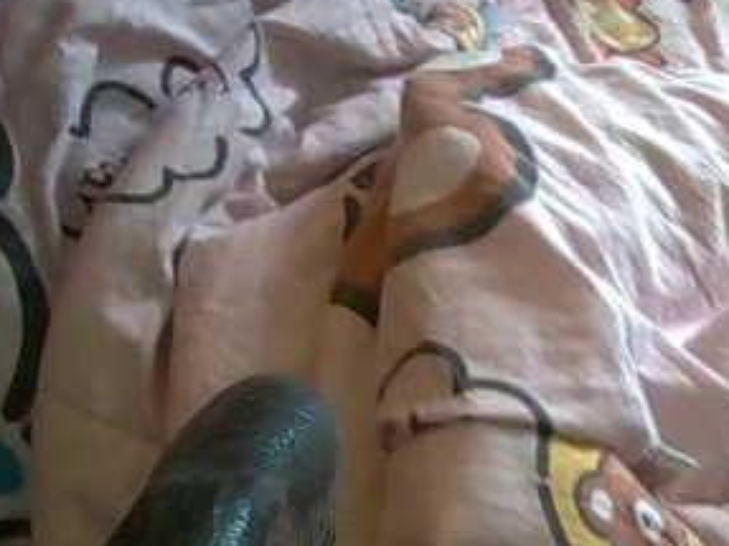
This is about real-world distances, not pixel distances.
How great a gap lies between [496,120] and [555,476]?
0.519 feet

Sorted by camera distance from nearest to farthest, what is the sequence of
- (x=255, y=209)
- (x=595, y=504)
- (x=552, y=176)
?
(x=595, y=504), (x=552, y=176), (x=255, y=209)

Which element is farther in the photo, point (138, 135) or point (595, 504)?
point (138, 135)

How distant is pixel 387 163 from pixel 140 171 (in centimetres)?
9.9

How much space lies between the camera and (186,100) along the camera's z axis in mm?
459

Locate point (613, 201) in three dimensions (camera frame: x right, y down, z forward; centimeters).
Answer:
(9.4, -2.7, 38.4)

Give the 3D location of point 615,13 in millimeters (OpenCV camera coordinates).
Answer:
(184, -188, 751)

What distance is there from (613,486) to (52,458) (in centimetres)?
21.7

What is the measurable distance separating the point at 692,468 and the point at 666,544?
3.6 cm

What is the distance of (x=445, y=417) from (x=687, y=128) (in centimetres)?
20.7

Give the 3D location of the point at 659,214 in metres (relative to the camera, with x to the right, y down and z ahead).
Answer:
(0.117, -0.023, 0.399)

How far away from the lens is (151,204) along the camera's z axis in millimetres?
426

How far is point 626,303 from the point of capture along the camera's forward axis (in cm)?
34.2

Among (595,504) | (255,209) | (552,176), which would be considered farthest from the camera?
(255,209)

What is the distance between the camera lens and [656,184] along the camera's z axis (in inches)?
16.17

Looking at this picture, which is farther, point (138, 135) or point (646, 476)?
point (138, 135)

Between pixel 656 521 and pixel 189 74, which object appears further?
pixel 189 74

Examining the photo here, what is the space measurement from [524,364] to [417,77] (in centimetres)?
16.5

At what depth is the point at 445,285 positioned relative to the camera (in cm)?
33.4

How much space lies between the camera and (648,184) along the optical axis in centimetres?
40.4

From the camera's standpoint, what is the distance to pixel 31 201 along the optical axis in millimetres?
430

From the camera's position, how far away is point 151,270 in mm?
411

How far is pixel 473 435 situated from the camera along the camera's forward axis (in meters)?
0.29
